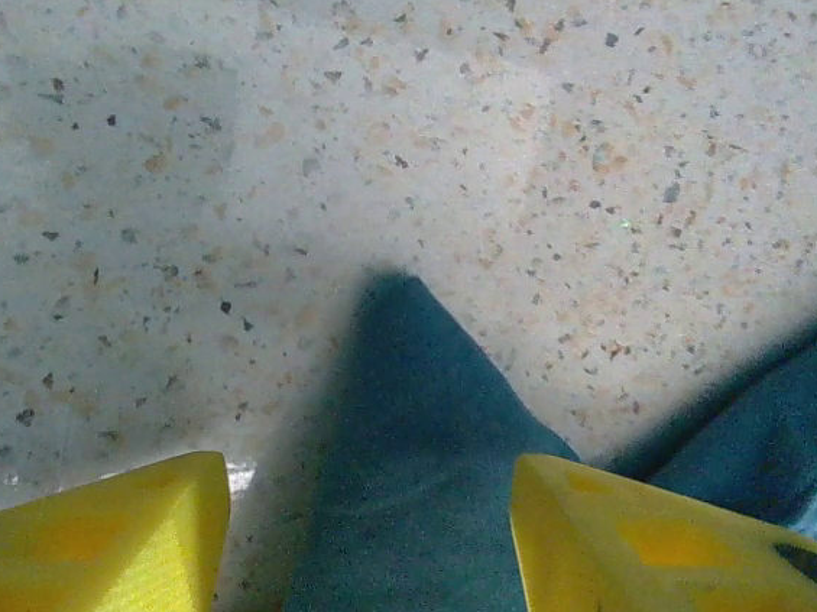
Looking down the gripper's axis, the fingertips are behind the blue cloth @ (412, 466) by 1 centimetre.
